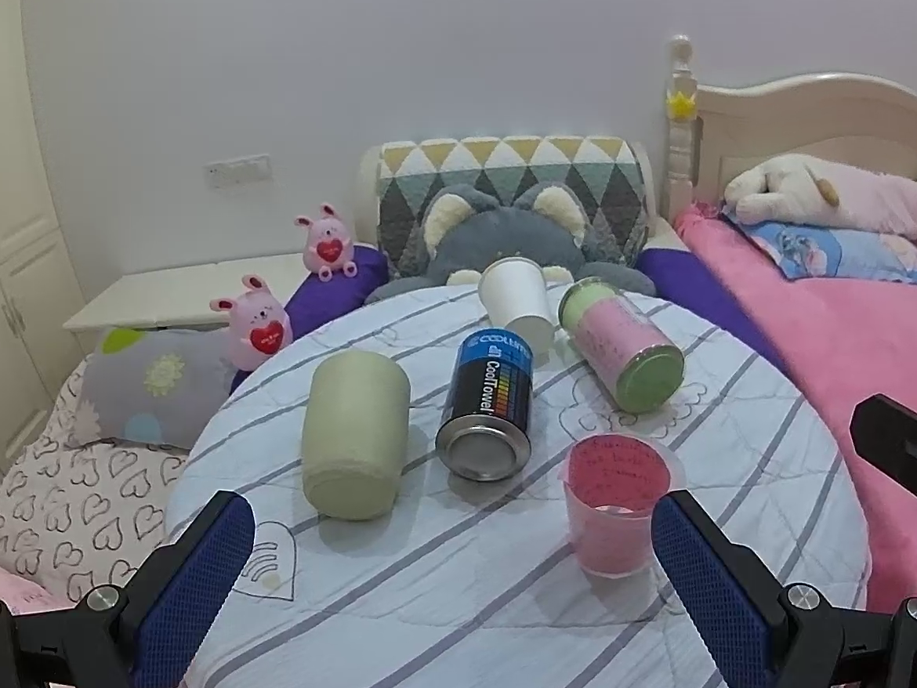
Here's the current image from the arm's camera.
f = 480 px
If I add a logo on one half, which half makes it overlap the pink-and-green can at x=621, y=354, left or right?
right

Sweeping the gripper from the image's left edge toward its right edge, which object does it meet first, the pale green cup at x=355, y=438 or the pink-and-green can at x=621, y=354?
the pale green cup

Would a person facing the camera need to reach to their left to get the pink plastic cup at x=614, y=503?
yes

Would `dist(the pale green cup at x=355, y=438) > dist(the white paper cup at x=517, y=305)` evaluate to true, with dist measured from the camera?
no

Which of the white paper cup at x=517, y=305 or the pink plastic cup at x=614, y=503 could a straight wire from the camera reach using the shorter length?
the pink plastic cup

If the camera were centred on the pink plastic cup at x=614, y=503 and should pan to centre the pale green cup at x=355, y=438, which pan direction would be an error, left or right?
right

